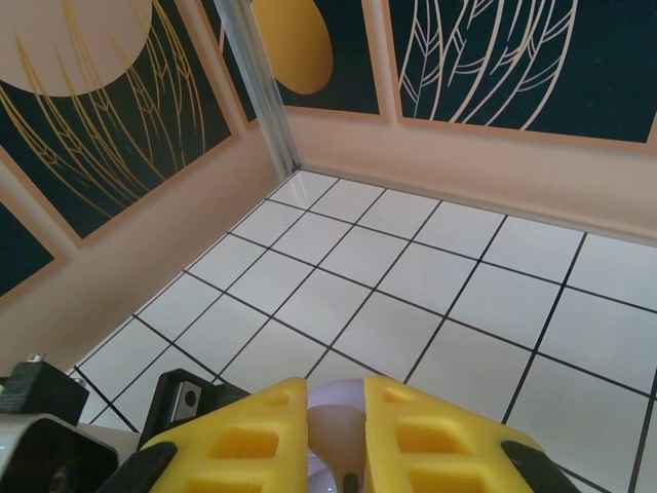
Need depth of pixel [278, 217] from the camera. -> 70.4 cm
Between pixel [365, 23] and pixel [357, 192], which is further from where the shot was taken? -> Pixel [357, 192]
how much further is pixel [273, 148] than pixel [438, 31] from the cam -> 31.1 cm
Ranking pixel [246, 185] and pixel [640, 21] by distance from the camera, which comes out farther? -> Pixel [246, 185]
